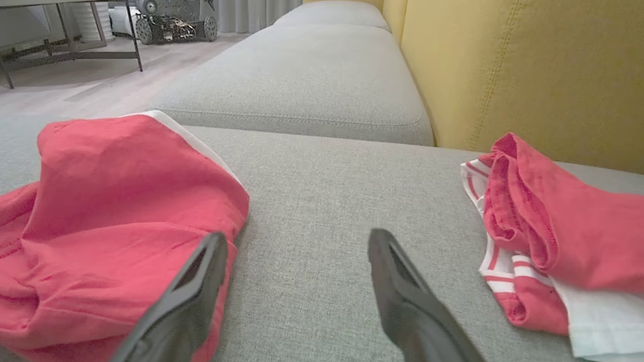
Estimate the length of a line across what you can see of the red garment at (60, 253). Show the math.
Actual size ≈ 14.2 cm
Opposite edges: (30, 361), (98, 119)
Size in the image = √((98 − 30)² + (361 − 119)²) = 251 px
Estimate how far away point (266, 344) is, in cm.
19.2
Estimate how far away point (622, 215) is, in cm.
23.3
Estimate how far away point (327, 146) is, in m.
0.411
